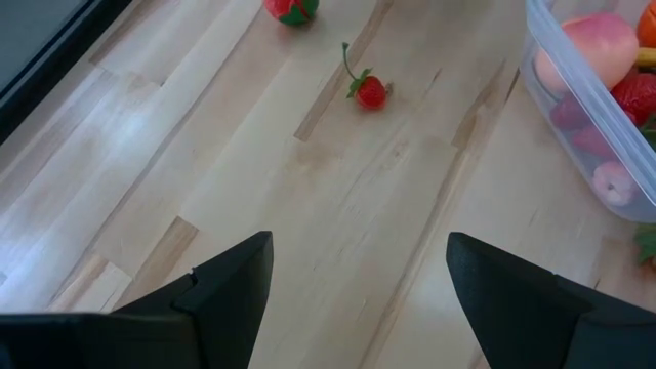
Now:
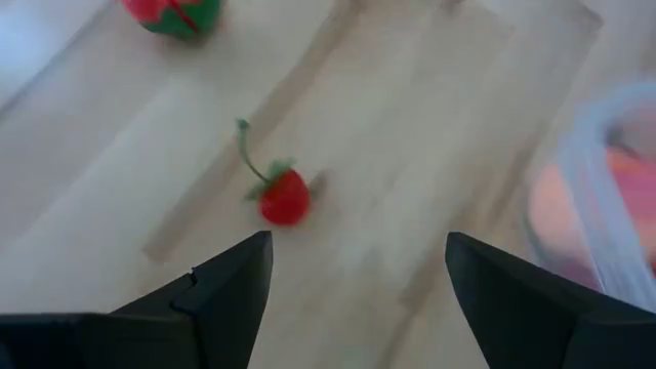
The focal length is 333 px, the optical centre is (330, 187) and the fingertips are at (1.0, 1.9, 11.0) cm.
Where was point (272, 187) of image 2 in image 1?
[363, 83]
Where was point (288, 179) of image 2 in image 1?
[371, 81]
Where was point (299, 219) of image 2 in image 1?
[381, 106]
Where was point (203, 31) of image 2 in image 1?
[311, 18]
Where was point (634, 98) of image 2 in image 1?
out of view
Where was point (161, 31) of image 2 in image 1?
[286, 22]
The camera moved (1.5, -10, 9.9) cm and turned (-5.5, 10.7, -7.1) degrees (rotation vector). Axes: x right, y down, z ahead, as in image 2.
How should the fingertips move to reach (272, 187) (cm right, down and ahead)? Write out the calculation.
In image 1: (363, 83)
Lens distortion: small
Without the rotation = (363, 83) rotated by (5.5, -10.7, 7.1) degrees = (316, 49)
Parallax in y = 49 - 187 = -138 px
Pixels from centre = 49 - 187 = -138 px
Depth = (focal length * move down - pixels from centre * move ahead) / parallax = (333 * (-10) - (-138) * 9.9) / (-138) = (-3330 - (-1366.2)) / (-138) = -1963.8 / (-138) = 14.2 cm
Right of the camera = (x - centre x) * depth / focal length = (272 - 330) * 14.2 / 333 = -2.5 cm
Down from the camera = (y - centre y) * depth / focal length = (187 - 187) * 14.2 / 333 = 0.0 cm
Offset = (right, down, depth) - fingertips = (-2.5, 0.0, 14.2) - (1.0, 1.9, 11.0) = (-3.5, -1.9, 3.2) cm
Between the fingers? no
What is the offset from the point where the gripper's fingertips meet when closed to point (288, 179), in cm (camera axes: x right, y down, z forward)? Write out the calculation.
In image 1: (371, 81)
Lens distortion: small
Without the rotation = (371, 81) rotated by (5.5, -10.7, 7.1) degrees = (324, 48)
Parallax in y = 48 - 179 = -131 px
Pixels from centre = 48 - 187 = -139 px
Depth = (focal length * move down - pixels from centre * move ahead) / parallax = (333 * (-10) - (-139) * 9.9) / (-131) = (-3330 - (-1376.1)) / (-131) = -1953.9 / (-131) = 14.9 cm
Right of the camera = (x - centre x) * depth / focal length = (288 - 330) * 14.9 / 333 = -1.9 cm
Down from the camera = (y - centre y) * depth / focal length = (179 - 187) * 14.9 / 333 = -0.4 cm
Offset = (right, down, depth) - fingertips = (-1.9, -0.4, 14.9) - (1.0, 1.9, 11.0) = (-2.9, -2.3, 3.9) cm
Between the fingers? no
